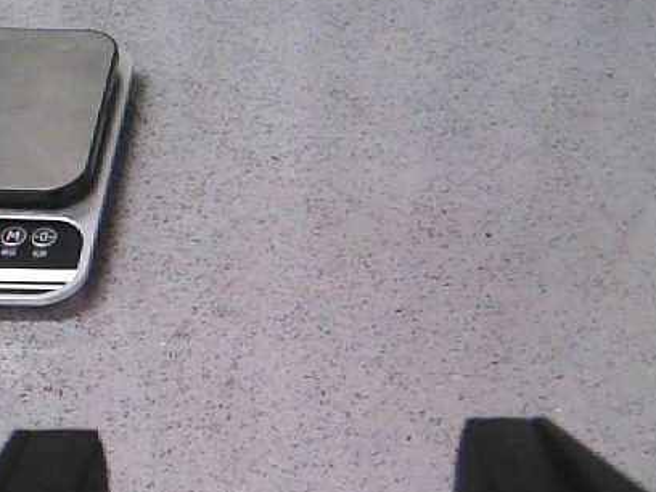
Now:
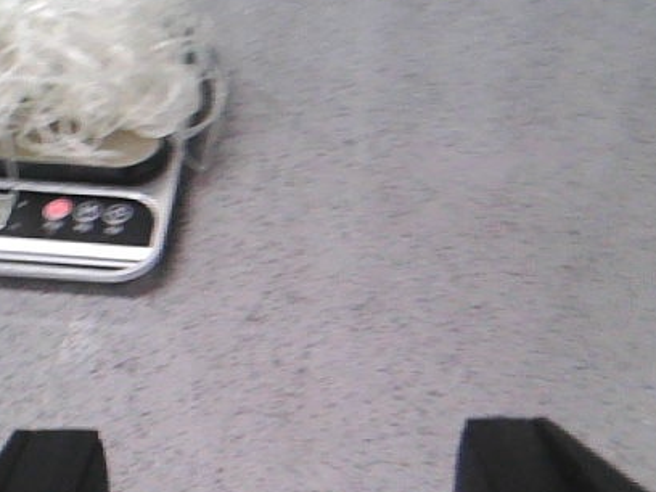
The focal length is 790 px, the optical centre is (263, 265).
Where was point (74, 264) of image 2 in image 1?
[0, 289]
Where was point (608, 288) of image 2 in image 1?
[523, 287]
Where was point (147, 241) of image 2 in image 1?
[74, 263]
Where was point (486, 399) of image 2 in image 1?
[408, 398]
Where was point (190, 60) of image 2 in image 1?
[117, 84]
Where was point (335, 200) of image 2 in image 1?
[261, 214]
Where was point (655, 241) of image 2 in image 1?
[566, 241]
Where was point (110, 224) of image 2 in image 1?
[37, 247]
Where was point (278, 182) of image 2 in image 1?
[205, 199]
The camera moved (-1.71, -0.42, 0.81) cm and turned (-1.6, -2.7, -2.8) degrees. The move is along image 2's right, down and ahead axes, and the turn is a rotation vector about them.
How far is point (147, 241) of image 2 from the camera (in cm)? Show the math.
Same point in image 1: (74, 263)
Lens distortion: small
Corrected for the turn = (74, 263) rotated by (1.6, 2.7, 2.8) degrees = (114, 233)
Parallax in x = 114 - 147 = -33 px
Pixels from centre = 114 - 263 = -149 px
Depth = (focal length * move right - pixels from centre * move ahead) / parallax = (790 * (-1.71) - (-149) * 0.81) / (-33) = (-1350.9 - (-120.69)) / (-33) = -1230.21 / (-33) = 37.3 cm
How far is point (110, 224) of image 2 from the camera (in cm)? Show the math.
Same point in image 1: (37, 247)
Lens distortion: small
Corrected for the turn = (37, 247) rotated by (1.6, 2.7, 2.8) degrees = (78, 215)
Parallax in x = 78 - 110 = -32 px
Pixels from centre = 78 - 263 = -185 px
Depth = (focal length * move right - pixels from centre * move ahead) / parallax = (790 * (-1.71) - (-185) * 0.81) / (-32) = (-1350.9 - (-149.85)) / (-32) = -1201.05 / (-32) = 37.5 cm
